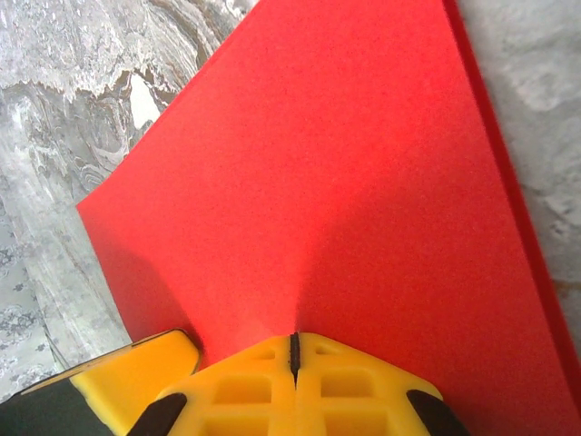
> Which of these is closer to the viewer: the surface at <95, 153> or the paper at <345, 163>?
the paper at <345, 163>
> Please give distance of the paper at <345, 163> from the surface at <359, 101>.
0.012 m
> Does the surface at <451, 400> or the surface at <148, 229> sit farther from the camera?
the surface at <148, 229>
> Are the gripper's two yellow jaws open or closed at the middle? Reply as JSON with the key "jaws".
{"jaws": "closed"}
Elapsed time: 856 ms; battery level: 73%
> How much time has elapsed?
The elapsed time is 856 ms.
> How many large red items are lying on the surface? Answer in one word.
One
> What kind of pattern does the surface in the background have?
It has a mottled, marble-like pattern in greys and whites with darker streaks.
